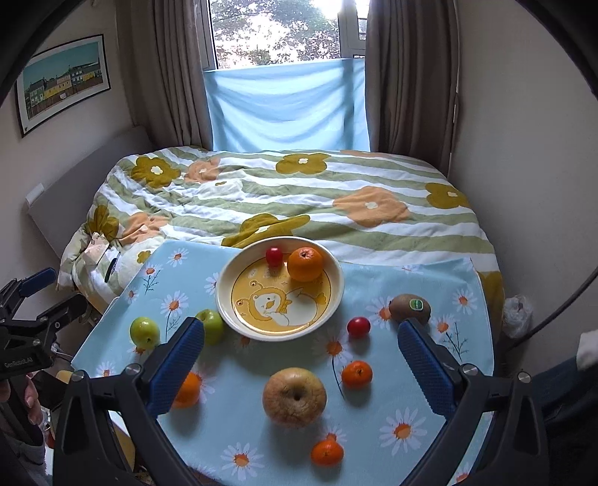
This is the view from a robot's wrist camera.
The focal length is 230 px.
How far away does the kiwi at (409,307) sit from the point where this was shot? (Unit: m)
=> 0.294 m.
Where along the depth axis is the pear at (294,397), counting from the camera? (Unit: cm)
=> 21.1 cm.
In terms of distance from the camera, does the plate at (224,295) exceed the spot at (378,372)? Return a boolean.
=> True
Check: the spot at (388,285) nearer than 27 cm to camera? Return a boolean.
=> False
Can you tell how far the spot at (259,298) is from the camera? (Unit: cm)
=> 36.4 cm.
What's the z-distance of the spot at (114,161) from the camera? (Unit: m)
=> 1.008 m.
